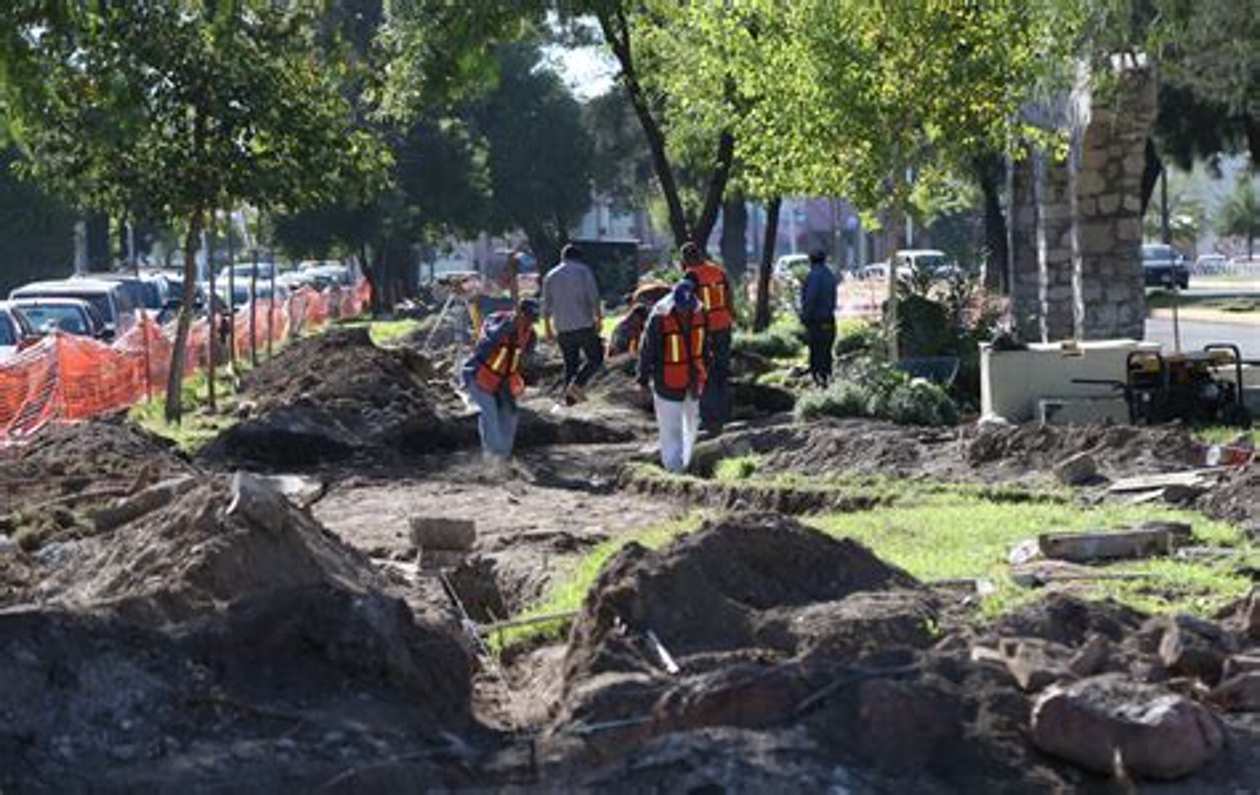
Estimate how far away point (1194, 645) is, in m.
8.875
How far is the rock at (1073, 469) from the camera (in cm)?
1640.6
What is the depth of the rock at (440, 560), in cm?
1443.0
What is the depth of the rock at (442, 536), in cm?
1453.9
